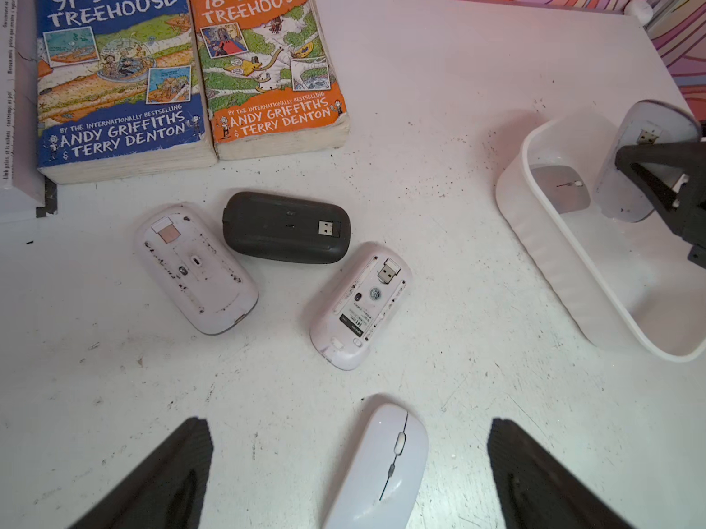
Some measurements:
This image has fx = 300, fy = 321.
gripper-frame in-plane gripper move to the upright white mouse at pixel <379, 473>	1.5 centimetres right, 14.5 centimetres down
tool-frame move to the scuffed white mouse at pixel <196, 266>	13.0 centimetres left, 2.2 centimetres down, 15.3 centimetres forward
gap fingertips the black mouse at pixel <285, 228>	20.0 centimetres
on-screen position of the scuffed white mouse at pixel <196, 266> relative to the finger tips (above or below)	above
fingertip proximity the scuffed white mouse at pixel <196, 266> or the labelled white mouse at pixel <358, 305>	the labelled white mouse
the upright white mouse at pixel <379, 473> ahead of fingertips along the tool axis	7.4 centimetres
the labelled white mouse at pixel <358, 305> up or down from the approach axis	down
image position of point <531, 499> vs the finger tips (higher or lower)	lower
